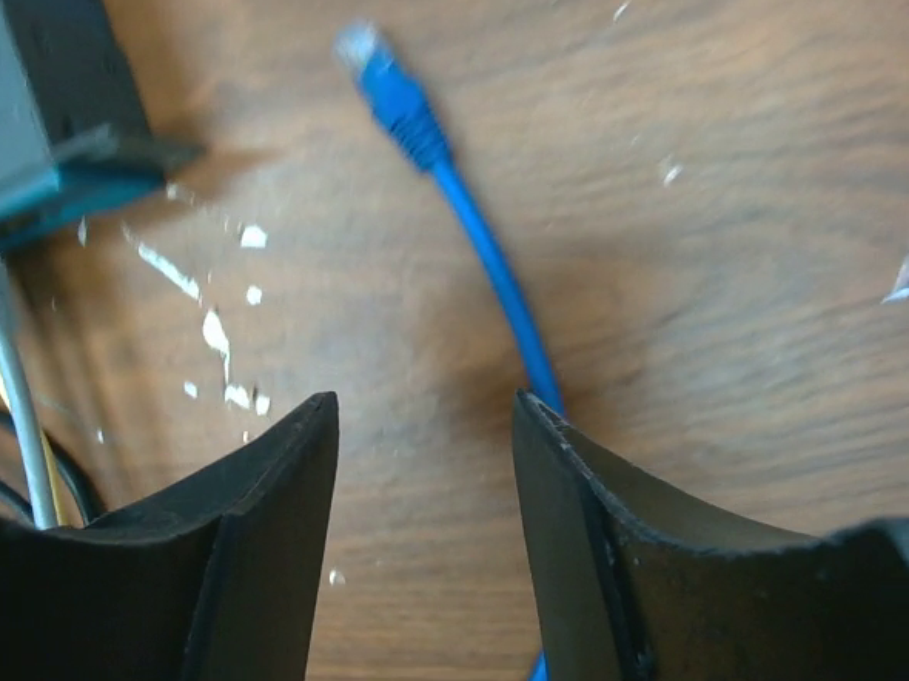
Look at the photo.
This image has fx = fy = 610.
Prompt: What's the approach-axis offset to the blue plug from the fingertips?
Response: 67 millimeters.

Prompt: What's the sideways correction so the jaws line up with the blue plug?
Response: Left: 9 millimeters.

